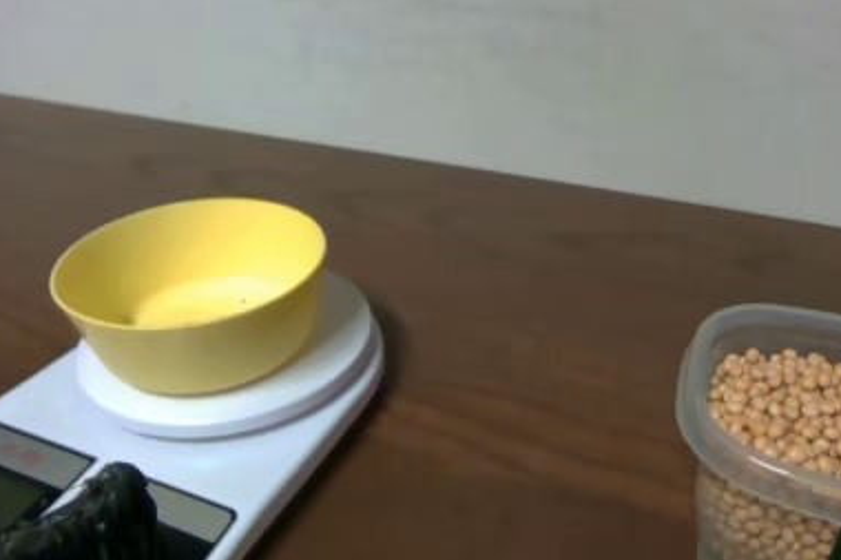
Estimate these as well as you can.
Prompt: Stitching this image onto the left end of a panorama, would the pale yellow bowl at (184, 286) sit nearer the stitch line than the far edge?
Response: no

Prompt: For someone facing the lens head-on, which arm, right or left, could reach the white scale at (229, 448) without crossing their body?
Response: right

